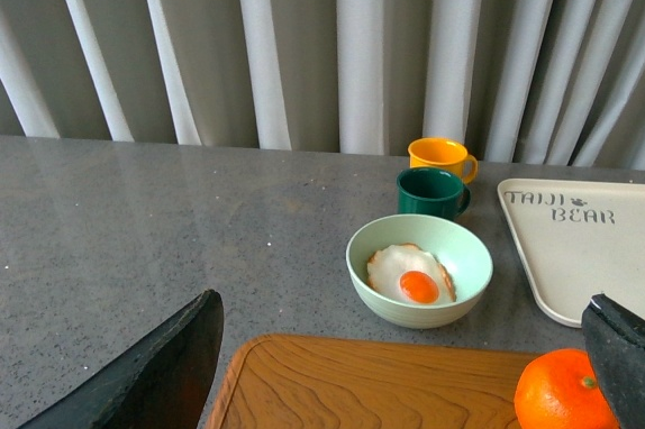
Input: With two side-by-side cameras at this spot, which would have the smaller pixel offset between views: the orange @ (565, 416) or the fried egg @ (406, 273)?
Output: the fried egg
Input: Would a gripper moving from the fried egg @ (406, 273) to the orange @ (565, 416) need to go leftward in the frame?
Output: no
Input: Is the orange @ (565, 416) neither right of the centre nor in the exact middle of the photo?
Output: no
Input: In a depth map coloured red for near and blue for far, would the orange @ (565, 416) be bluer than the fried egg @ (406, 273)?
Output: no
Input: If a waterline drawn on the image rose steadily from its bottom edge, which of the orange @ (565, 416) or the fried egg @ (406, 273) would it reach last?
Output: the fried egg
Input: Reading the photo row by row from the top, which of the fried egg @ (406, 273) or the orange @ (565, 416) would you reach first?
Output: the fried egg
